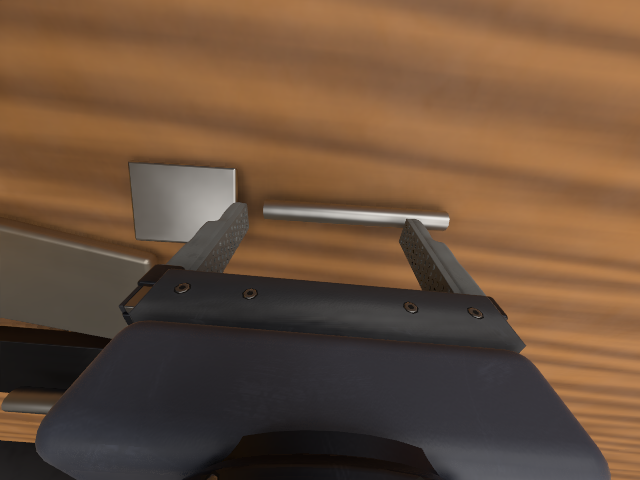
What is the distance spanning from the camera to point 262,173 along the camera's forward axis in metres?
0.172

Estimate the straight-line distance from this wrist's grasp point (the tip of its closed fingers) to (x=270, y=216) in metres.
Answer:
0.043

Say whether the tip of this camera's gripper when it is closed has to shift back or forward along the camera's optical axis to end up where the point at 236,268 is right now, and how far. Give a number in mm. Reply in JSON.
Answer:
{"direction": "forward", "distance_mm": 59}

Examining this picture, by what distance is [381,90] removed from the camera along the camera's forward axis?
142 mm

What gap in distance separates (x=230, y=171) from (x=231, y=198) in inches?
0.76

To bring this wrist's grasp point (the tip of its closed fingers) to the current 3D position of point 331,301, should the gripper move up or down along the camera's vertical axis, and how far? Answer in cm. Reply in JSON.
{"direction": "down", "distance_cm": 3.1}

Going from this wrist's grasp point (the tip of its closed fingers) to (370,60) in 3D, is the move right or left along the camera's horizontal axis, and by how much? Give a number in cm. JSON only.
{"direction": "right", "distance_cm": 2.5}

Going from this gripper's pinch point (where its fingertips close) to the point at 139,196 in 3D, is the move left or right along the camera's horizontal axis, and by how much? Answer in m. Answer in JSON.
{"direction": "left", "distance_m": 0.139}

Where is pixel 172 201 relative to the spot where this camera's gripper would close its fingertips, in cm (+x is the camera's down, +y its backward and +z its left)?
(-1.7, -0.7, 11.4)

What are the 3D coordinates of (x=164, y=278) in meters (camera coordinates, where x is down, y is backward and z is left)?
(0.012, -0.073, 0.050)

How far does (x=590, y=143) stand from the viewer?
0.504 feet

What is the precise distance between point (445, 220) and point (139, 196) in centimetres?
22.9

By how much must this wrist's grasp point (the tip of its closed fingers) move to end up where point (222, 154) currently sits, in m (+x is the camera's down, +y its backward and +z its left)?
(-0.050, -0.002, 0.075)

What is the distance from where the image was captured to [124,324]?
0.251m

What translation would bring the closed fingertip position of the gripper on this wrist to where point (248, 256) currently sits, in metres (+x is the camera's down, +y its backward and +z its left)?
(0.028, -0.051, 0.071)

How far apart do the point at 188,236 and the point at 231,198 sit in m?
0.046

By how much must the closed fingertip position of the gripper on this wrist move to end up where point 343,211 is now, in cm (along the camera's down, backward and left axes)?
(-0.9, -0.8, -1.3)

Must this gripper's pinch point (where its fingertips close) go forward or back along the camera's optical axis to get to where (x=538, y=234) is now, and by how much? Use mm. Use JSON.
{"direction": "forward", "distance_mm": 28}

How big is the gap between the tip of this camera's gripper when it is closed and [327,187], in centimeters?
3.1

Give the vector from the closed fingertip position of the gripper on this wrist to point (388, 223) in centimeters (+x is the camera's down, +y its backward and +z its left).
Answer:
(0.0, -1.0, -4.8)
